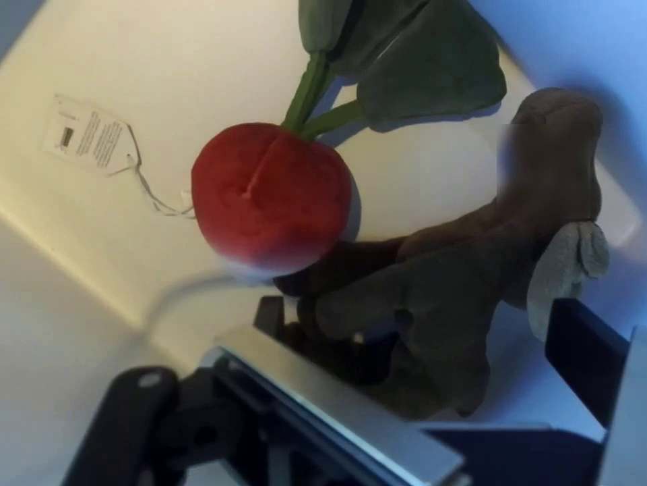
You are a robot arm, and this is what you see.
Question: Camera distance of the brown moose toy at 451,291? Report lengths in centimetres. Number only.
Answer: 23.6

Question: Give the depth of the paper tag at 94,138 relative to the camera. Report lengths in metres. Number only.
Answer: 0.279

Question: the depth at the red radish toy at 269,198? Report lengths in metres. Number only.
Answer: 0.219

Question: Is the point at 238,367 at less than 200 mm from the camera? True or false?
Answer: true

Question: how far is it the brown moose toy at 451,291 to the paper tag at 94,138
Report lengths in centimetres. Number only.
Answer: 21.1

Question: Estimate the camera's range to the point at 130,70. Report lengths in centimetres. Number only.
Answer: 26.9

